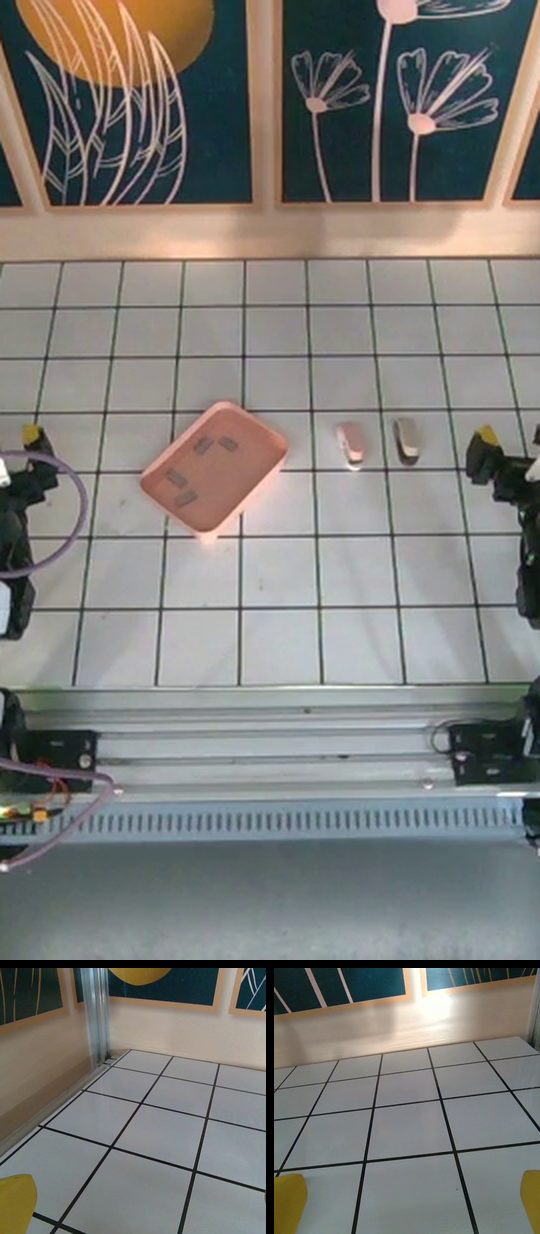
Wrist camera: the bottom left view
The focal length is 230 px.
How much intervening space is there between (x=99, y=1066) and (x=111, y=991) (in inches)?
6.40

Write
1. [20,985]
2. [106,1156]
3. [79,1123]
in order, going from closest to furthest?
[106,1156] < [79,1123] < [20,985]

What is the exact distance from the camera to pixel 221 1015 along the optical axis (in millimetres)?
433

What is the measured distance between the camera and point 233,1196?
220 millimetres

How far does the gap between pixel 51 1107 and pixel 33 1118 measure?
1.22 inches

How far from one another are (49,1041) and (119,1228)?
0.329 m

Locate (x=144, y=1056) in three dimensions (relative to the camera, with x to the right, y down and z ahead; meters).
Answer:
(0.025, -0.097, 0.508)

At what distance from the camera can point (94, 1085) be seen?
1.321 ft

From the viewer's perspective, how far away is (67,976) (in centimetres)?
42.3

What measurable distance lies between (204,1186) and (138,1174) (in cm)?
6.8

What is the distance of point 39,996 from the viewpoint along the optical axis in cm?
37.4

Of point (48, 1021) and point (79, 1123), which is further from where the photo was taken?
point (48, 1021)

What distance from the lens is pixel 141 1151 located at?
27.3 cm

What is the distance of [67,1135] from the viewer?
0.981ft

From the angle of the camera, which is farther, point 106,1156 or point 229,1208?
point 106,1156

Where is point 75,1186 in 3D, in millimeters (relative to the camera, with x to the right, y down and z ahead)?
(-57, 86, 234)

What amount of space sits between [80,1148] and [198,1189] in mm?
141

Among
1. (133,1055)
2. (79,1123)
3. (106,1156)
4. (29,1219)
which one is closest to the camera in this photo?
(29,1219)

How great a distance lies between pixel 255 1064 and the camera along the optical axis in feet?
1.480

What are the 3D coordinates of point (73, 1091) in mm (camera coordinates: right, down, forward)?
(-102, -16, 405)

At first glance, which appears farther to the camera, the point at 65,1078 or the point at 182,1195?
the point at 65,1078

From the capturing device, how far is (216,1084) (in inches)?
16.02

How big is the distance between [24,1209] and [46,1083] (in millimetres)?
363
